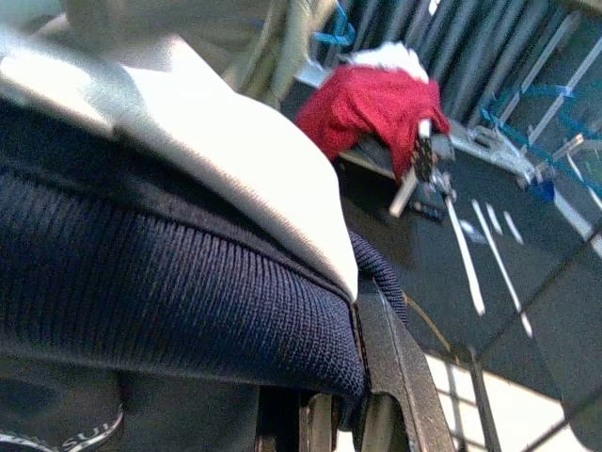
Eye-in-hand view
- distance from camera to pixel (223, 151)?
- approximately 62 millimetres
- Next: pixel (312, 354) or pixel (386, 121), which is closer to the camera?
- pixel (312, 354)
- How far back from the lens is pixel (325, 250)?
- approximately 73 millimetres
